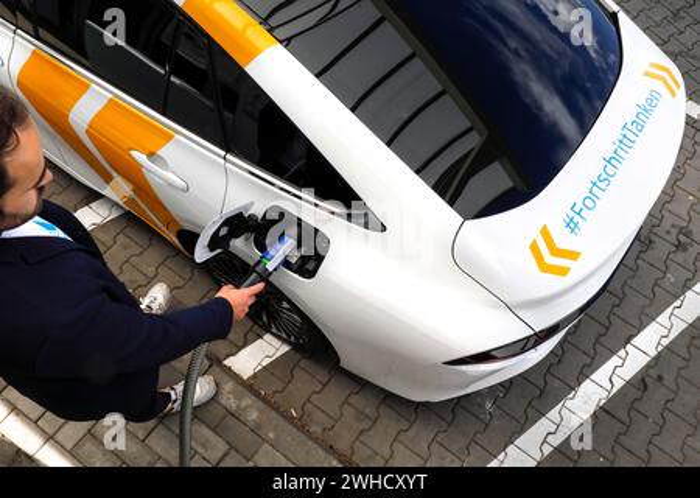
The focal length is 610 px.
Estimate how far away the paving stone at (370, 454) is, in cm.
317.2
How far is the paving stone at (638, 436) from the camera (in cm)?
333.8
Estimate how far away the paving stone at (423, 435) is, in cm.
325.0
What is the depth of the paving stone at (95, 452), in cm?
308.4
